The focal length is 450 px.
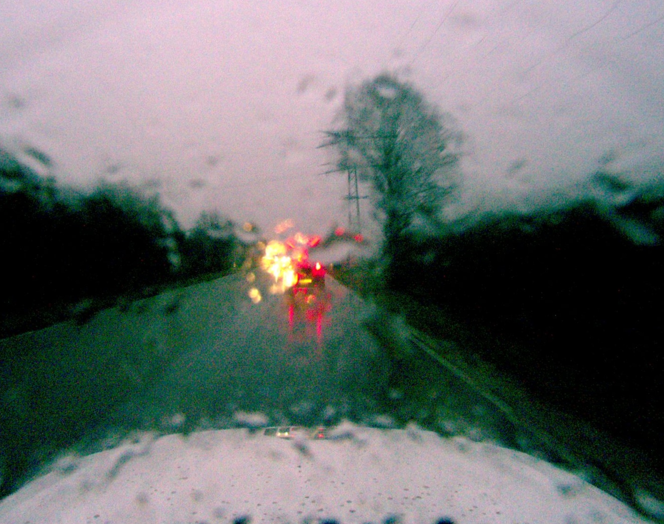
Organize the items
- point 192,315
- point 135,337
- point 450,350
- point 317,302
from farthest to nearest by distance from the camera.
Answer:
point 317,302, point 192,315, point 135,337, point 450,350

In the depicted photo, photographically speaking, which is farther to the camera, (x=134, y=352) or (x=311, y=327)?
(x=311, y=327)

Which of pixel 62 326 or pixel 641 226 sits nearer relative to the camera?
pixel 641 226

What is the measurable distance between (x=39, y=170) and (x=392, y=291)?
603 inches

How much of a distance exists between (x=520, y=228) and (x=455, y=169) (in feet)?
56.2

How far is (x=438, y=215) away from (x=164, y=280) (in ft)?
63.2

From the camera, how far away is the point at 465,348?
25.3 ft

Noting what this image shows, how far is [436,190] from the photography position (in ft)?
80.9

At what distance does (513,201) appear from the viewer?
12025 mm

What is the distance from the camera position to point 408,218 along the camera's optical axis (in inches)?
1023

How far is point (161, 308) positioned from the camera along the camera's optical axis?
13.4 meters

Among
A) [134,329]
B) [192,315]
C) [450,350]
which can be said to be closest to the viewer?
[450,350]

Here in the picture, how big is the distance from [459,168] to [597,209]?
58.7 ft

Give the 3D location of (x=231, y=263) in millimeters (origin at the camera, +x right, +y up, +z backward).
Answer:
(-9971, -181, -43924)

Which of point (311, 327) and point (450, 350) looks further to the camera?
point (311, 327)

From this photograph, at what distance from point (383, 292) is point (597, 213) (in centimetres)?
978

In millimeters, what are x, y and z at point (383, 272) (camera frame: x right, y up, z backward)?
(2932, -627, -26869)

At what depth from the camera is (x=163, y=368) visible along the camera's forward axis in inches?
247

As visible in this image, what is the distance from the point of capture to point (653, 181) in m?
7.29

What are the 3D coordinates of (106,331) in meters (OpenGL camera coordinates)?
(-4.71, -1.43, -9.12)

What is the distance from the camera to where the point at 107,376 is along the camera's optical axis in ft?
18.6

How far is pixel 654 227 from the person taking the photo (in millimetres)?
7304

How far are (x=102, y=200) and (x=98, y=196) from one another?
29 cm
